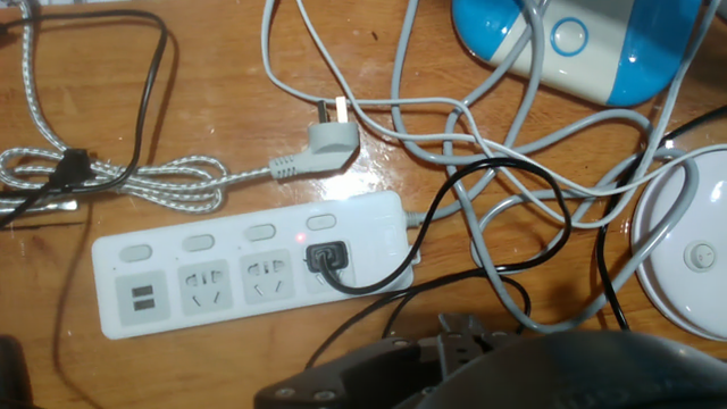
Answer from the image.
Direction in the image for moving the white plug to the socket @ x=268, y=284? Answer up or down.
down
At a 20 millimeters opening, is the socket too wide for the gripper fingers? (Y/N)
Y
